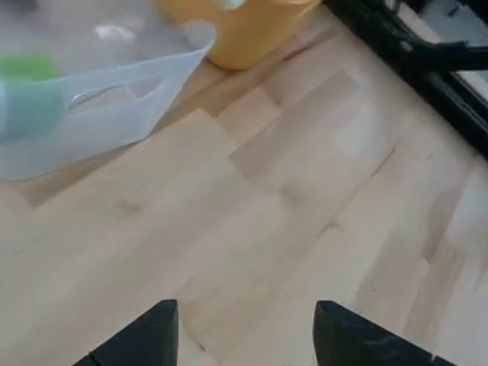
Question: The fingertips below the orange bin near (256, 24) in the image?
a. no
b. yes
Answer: b

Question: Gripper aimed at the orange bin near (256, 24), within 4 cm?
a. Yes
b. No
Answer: b

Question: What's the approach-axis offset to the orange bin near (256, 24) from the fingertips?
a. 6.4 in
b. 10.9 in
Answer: b

